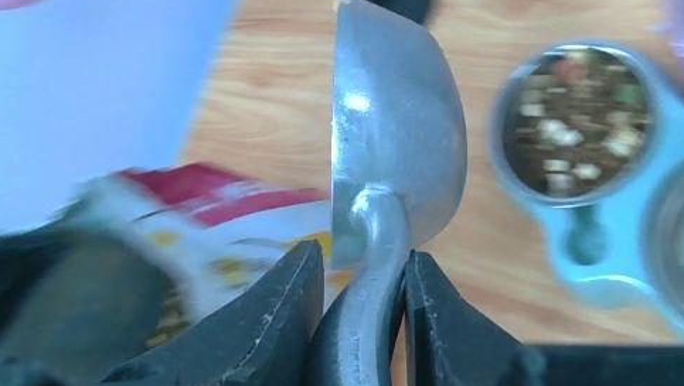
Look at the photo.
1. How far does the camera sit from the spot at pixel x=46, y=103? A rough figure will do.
~76 cm
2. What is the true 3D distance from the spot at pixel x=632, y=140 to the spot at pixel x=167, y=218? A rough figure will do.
~32 cm
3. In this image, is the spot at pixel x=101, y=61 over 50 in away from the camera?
nope
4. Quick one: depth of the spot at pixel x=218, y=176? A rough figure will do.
~47 cm
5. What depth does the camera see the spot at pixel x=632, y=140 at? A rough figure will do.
~42 cm
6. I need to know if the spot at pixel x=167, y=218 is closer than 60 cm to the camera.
yep
